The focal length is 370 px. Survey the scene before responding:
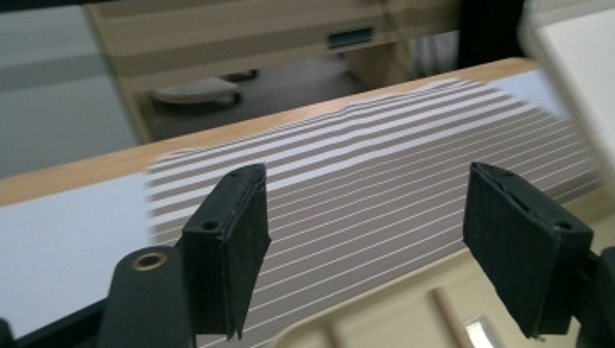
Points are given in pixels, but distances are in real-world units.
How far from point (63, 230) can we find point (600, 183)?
1.555 feet

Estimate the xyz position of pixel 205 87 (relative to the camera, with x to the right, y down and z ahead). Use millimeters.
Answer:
(-510, -437, 1865)

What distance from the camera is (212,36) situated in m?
1.309

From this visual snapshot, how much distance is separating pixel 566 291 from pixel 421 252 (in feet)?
0.680

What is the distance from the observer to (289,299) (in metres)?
0.248

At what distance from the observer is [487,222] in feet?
0.292

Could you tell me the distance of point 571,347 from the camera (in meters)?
0.202

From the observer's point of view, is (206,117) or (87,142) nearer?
(87,142)

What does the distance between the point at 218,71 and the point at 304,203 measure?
119.5 cm

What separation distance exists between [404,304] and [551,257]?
0.182 metres

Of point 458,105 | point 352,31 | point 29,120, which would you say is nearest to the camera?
point 458,105

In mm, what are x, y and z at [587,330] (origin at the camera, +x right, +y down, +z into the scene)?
(51, 28, 63)

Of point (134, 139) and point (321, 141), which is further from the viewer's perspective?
point (134, 139)

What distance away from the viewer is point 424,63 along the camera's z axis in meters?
1.838

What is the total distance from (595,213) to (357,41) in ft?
4.522

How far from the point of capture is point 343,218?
1.003ft

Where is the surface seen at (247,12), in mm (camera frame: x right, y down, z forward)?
(-211, -572, 1302)

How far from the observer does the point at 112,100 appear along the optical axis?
4.219 feet

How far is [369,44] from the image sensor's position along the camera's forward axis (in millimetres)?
1557

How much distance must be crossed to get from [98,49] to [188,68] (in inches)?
11.04

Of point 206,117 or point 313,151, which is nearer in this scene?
point 313,151

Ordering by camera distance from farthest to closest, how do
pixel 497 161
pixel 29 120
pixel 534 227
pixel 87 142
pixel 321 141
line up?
1. pixel 87 142
2. pixel 29 120
3. pixel 321 141
4. pixel 497 161
5. pixel 534 227

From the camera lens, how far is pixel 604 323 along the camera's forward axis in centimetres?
5.9
